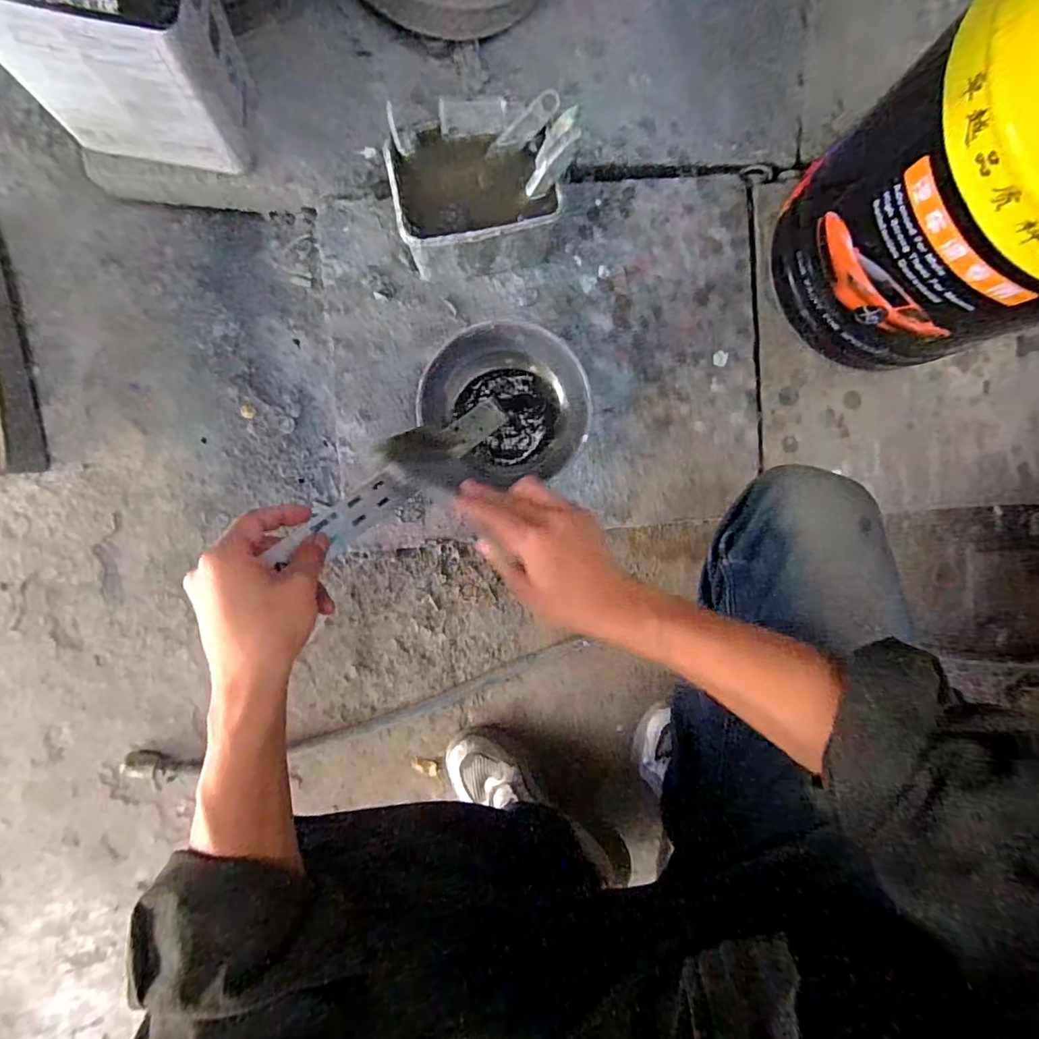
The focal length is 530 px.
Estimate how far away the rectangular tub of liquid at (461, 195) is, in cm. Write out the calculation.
Endpoints: (392, 204), (564, 204)
Physical size ≈ 17.7 cm
Apparent size = 564 - 392 = 172 px
Distance = focal length · physical size / apparent size = 530 · 17.7 / 172 = 54.5 cm
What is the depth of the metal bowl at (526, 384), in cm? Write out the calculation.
Endpoints: (415, 404), (591, 404)
Physical size ≈ 19.0 cm
Apparent size = 591 - 415 = 176 px
Distance = focal length · physical size / apparent size = 530 · 19.0 / 176 = 57.2 cm
